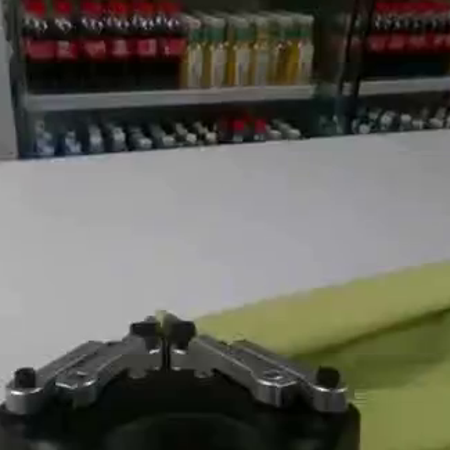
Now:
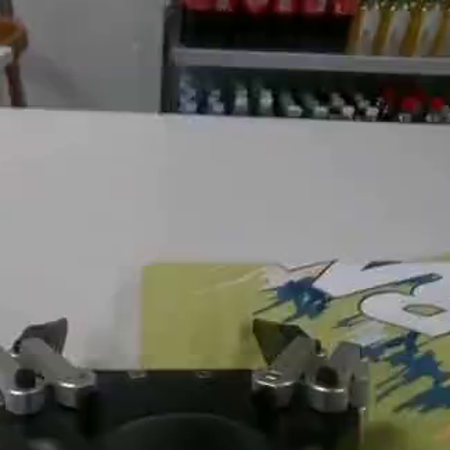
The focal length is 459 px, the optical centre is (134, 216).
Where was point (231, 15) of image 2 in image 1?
[74, 62]
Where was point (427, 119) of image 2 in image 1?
[255, 138]
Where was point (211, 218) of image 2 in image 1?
[82, 253]
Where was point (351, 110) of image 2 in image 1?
[193, 137]
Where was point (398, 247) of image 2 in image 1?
[245, 250]
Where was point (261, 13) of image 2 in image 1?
[100, 58]
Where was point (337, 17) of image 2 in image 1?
[167, 57]
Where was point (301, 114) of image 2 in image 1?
[151, 145]
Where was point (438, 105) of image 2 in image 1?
[261, 126]
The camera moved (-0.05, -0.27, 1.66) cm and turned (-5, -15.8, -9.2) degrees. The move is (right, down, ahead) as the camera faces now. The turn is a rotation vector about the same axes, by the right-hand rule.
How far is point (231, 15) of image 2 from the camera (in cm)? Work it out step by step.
Match in image 1: (74, 62)
Lens distortion: small
Without the rotation = (74, 62) rotated by (5, 15.8, 9.2) degrees = (231, 17)
Parallax in y = 17 - 15 = 2 px, too small to triangulate
Estimated depth ≈ 117.7 cm
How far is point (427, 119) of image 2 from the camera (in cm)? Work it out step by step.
Match in image 1: (255, 138)
Lens distortion: small
Without the rotation = (255, 138) rotated by (5, 15.8, 9.2) degrees = (425, 118)
Parallax in x = 425 - 427 = -2 px, too small to triangulate
Estimated depth ≈ 123.0 cm
